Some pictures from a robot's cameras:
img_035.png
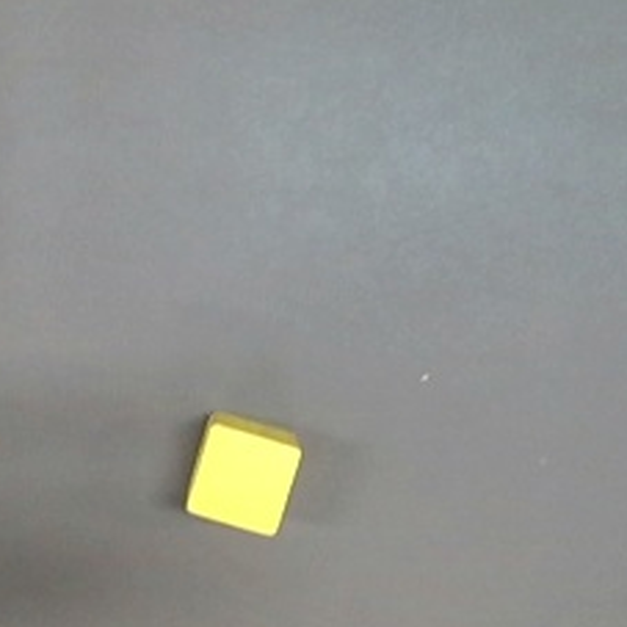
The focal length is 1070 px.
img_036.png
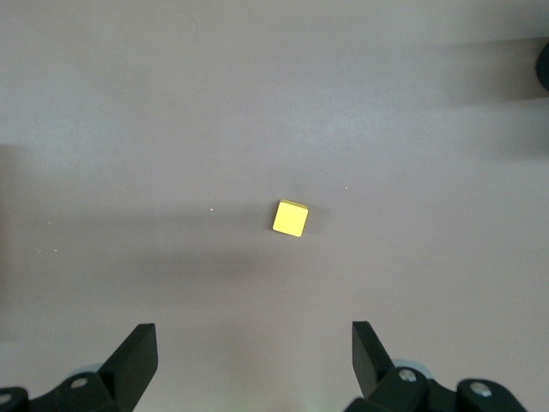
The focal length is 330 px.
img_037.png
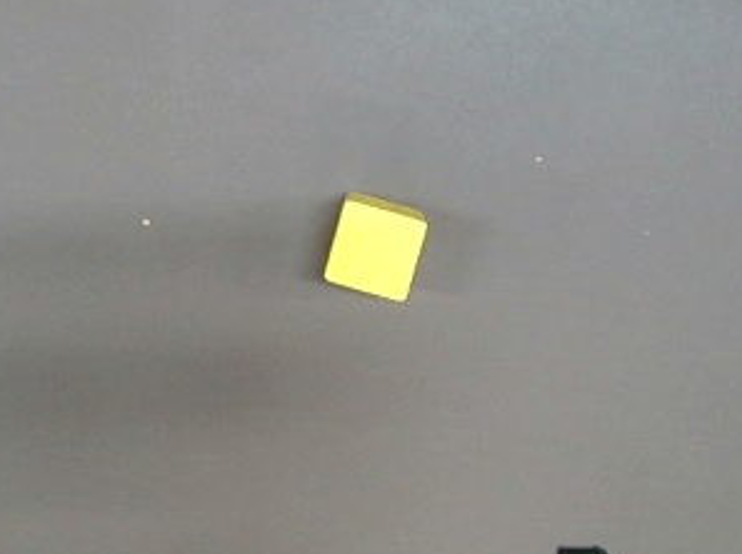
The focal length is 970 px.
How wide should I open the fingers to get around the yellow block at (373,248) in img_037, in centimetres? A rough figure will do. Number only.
5

